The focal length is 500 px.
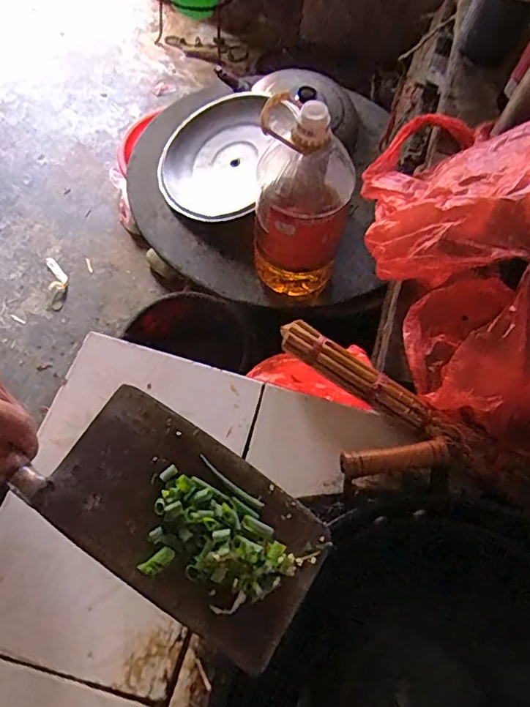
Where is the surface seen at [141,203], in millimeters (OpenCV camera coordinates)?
(-269, -326, 1093)

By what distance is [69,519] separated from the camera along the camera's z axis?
40.0 centimetres

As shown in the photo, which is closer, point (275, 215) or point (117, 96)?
point (275, 215)

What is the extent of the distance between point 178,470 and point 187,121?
0.983 meters

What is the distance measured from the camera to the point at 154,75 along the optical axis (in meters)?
1.901

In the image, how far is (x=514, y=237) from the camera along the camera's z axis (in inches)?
18.12

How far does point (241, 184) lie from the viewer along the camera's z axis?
1110mm

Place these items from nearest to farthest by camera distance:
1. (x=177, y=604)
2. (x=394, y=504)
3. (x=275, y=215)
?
1. (x=177, y=604)
2. (x=394, y=504)
3. (x=275, y=215)

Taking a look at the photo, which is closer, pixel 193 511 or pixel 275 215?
pixel 193 511

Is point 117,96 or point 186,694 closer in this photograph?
point 186,694

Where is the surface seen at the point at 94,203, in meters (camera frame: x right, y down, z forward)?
(-0.562, -0.493, 1.650)

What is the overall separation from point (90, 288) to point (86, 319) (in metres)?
0.100

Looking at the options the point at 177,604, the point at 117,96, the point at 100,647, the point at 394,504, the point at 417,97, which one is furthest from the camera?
the point at 117,96

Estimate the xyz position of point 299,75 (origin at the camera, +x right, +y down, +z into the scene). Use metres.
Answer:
(0.081, -0.645, 1.164)

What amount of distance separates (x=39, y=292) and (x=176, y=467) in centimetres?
123.6

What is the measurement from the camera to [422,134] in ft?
2.928

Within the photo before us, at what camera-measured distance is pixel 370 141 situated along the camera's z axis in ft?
3.969

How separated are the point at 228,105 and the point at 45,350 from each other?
0.813m

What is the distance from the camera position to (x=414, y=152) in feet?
3.089

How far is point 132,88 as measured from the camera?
6.163 ft

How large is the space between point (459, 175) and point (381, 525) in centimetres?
38.8

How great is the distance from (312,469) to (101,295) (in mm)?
1135

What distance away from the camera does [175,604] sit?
381 mm
